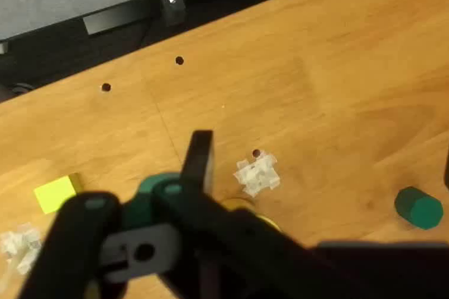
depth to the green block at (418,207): 479 millimeters
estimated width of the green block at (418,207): 36 millimeters
